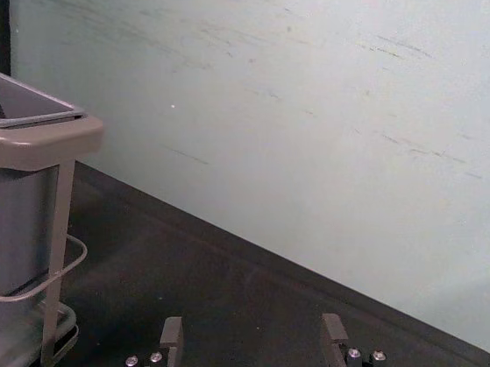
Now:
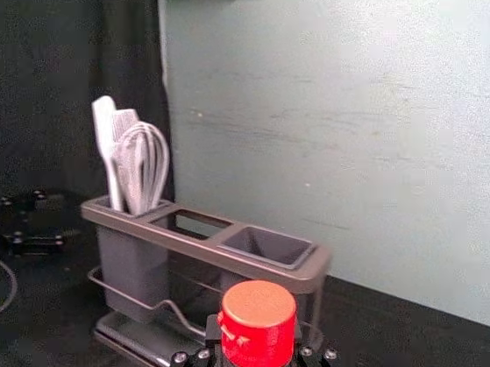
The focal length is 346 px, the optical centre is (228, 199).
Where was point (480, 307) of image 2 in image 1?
[311, 255]
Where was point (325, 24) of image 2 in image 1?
out of view
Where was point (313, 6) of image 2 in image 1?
out of view
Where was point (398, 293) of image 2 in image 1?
[243, 237]
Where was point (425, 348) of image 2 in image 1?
[242, 287]
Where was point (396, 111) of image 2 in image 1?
[278, 40]
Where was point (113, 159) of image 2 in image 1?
out of view
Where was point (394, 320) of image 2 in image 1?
[219, 256]
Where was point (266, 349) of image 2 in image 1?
moved
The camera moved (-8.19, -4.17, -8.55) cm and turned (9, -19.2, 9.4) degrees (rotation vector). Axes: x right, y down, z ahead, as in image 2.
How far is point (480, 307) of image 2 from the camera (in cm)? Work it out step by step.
Match in image 1: (311, 255)
Lens distortion: small
Without the rotation = (311, 255) rotated by (-9, 19.2, -9.4) degrees = (472, 299)
Disparity in x = 472 - 480 = -8 px, too small to triangulate
Depth by eye ≈ 70.3 cm
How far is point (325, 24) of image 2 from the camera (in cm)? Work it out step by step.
Match in image 1: out of view, so can't triangulate
Depth by eye ≈ 70.7 cm
